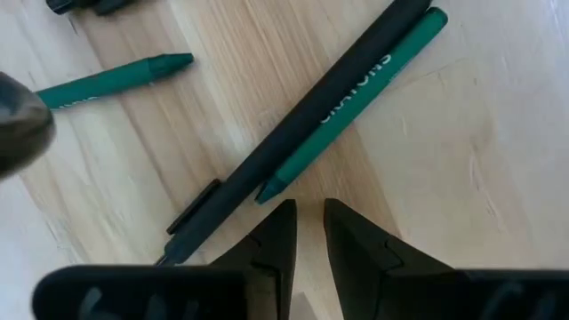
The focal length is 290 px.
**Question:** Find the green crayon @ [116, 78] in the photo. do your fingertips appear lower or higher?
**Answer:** lower

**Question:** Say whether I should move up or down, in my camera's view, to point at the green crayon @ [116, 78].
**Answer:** up

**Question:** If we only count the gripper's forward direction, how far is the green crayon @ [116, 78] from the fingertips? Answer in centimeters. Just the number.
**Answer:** 1.0

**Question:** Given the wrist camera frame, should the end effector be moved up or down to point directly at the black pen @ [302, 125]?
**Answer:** up

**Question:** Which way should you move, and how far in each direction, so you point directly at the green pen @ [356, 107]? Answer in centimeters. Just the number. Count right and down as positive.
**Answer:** (1.4, -4.0)

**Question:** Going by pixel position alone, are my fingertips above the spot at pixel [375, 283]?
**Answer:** yes

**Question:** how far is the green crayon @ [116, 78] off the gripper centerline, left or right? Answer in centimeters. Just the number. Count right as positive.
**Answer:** -7.1

